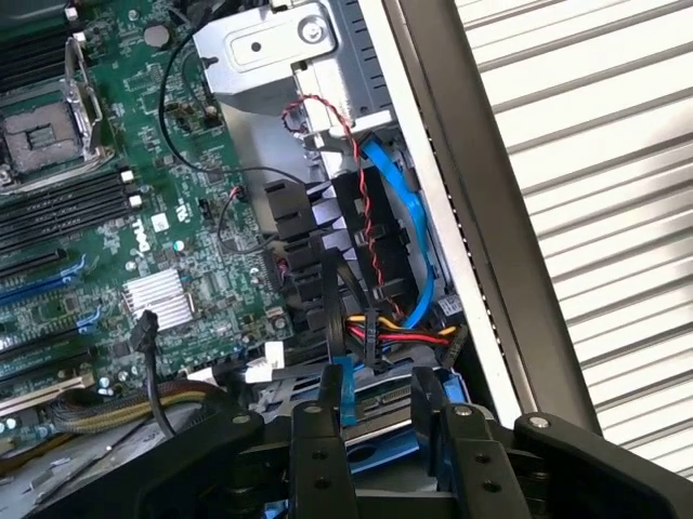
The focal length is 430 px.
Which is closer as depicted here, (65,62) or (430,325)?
(430,325)

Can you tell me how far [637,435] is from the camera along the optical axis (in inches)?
14.80

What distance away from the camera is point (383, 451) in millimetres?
238

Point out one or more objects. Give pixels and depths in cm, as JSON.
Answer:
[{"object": "case wall", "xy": [466, 216], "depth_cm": 19.9}, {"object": "disk", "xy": [380, 416], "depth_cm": 21.3}]

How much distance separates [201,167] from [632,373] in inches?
16.38

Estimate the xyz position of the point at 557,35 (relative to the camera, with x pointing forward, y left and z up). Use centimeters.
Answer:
(38.0, -19.0, 20.7)

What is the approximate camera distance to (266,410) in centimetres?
24.0

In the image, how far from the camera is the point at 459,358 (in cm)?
23.0

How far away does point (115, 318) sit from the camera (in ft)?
1.114

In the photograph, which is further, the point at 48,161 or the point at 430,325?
the point at 48,161

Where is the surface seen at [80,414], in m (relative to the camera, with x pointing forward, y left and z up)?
(0.257, 0.162, -0.092)

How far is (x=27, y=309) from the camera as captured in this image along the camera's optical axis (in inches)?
13.26

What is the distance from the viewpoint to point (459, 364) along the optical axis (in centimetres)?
23.2

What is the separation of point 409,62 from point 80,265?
0.283m

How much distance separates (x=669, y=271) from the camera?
381 millimetres

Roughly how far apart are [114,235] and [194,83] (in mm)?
139

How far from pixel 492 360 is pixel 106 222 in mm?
309

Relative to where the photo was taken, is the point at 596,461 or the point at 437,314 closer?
the point at 596,461
